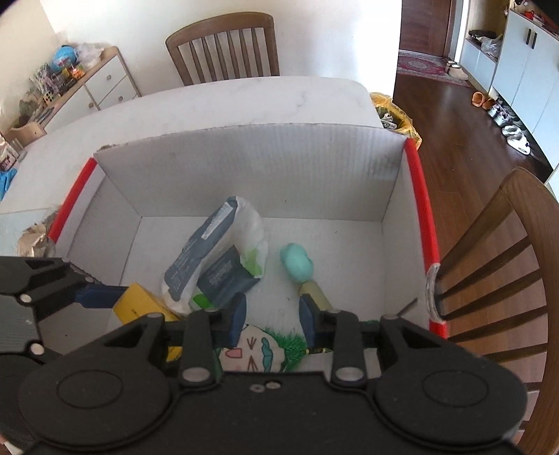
[request] Measure the width of the teal egg toy at column 296, row 261 from the image. Round it.
[reply] 0.02 m
[request] Report the longest visible dimension of the teal egg toy at column 296, row 261. Round it.
[reply] 0.04 m
